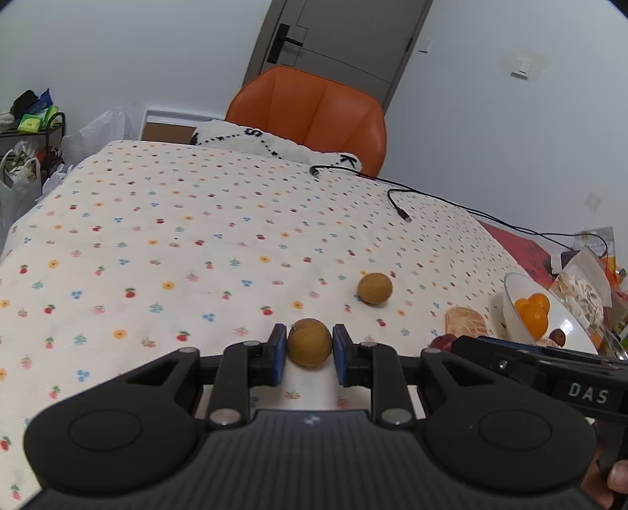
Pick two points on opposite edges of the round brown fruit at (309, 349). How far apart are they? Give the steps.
Real span ≈ 2.8 cm
Edge pixels: (308, 368), (311, 318)
Span in the image = √((311 - 308)² + (368 - 318)²) = 50 px
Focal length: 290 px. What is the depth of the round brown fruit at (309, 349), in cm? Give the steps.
Depth = focal length · real span / span in the image = 290 · 2.8 / 50 = 16.2 cm
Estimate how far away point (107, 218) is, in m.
0.197
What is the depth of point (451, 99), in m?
1.161
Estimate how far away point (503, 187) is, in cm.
94.4
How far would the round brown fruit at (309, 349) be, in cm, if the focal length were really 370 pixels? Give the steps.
Depth = focal length · real span / span in the image = 370 · 2.8 / 50 = 20.7 cm
